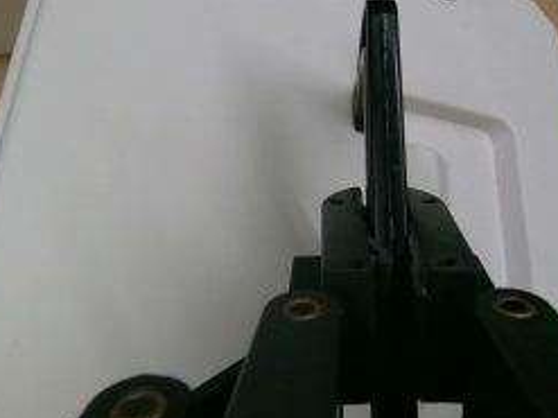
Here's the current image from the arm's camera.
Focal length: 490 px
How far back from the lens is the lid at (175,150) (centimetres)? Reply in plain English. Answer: 16.3cm from the camera.
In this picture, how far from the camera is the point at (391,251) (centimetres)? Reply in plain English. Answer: I'd estimate 8.9cm.
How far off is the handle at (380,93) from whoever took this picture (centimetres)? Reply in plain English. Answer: The camera is 10.2cm from the handle at (380,93).
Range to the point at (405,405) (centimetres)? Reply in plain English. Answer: It's 8.1cm away.
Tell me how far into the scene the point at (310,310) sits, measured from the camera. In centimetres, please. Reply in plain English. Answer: The camera is 7.1cm from the point at (310,310).
